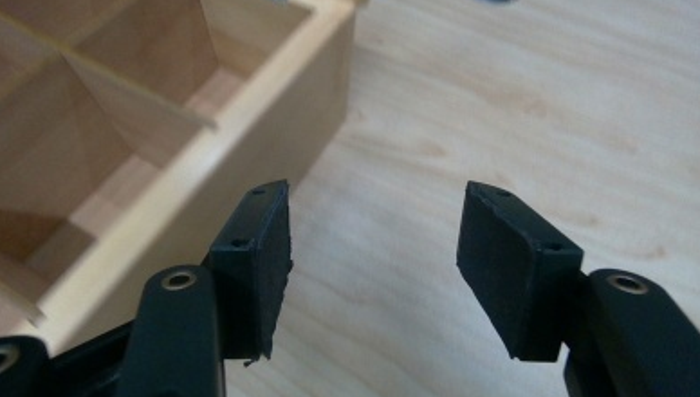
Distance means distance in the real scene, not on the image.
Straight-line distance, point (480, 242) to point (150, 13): 16.3 centimetres.
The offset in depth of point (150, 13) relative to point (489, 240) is 7.4 centimetres.
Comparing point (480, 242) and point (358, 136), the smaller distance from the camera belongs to point (480, 242).
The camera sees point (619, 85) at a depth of 25.1 centimetres.
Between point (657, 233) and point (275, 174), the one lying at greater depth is point (657, 233).
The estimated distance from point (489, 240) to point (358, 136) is 14.0 centimetres.
